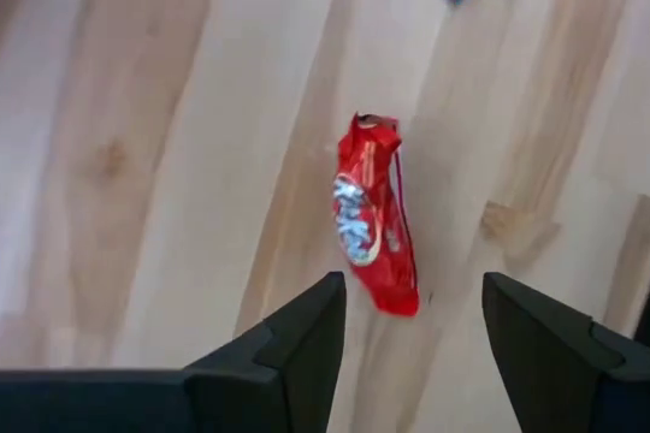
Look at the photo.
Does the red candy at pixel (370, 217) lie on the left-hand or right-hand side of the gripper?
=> Left
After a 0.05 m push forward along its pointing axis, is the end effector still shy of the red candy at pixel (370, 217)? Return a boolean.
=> False
